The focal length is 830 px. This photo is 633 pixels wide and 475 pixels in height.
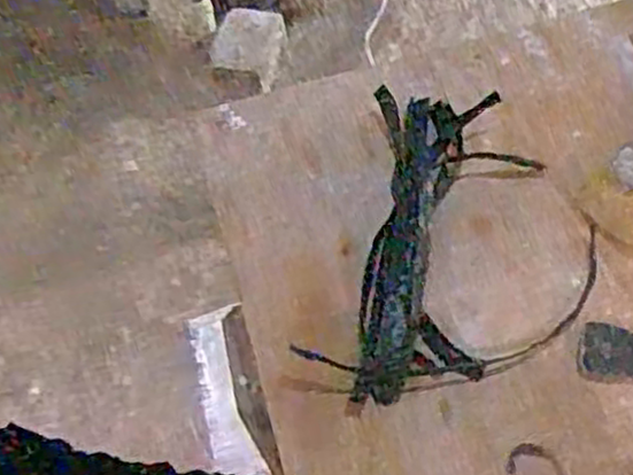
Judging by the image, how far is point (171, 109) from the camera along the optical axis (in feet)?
6.610

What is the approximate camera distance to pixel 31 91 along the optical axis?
2.062 meters

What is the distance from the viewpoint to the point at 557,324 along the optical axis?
611 millimetres

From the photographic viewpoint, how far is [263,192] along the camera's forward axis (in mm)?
734

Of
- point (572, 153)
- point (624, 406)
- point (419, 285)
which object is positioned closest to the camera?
point (624, 406)

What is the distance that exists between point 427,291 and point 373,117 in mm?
198

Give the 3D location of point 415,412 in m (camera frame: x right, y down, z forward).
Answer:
(0.072, 0.127, 0.593)

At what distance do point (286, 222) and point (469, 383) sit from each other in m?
0.214

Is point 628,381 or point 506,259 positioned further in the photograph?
point 506,259

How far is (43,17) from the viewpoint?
6.727 ft

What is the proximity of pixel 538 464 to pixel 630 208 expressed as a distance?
37.2 centimetres

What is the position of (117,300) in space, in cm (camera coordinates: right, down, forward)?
(-36.8, 12.0, 165.2)

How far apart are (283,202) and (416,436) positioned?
24.2 cm

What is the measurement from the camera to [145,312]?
1617mm

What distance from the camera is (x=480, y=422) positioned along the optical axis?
57.8 cm

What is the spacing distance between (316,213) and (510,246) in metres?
0.166

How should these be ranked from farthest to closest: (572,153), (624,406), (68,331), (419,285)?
(68,331) > (572,153) > (419,285) > (624,406)

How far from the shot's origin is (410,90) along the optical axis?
802 millimetres

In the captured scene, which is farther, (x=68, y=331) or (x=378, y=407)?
(x=68, y=331)

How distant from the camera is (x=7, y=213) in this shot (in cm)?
180.4

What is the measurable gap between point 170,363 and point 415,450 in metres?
1.019

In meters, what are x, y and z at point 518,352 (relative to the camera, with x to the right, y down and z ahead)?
(0.151, 0.087, 0.603)
